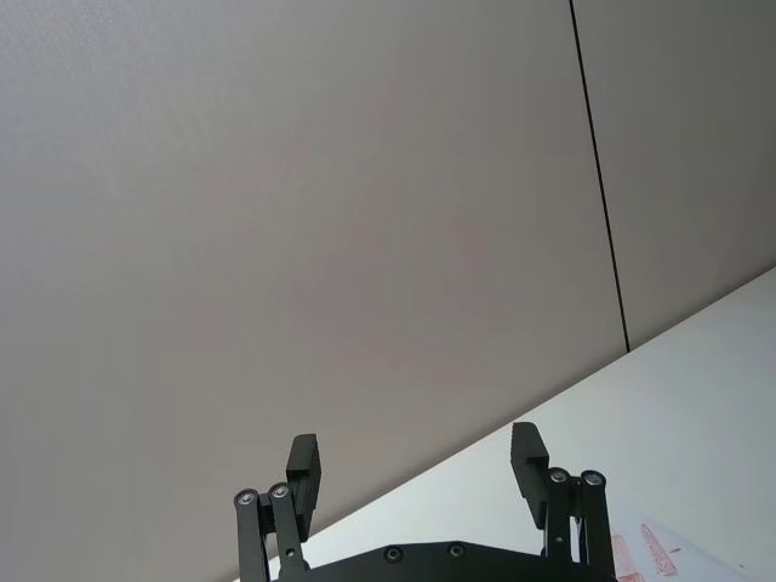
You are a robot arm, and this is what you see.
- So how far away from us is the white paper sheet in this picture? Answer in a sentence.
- The range from the camera to the white paper sheet is 11.8 in.
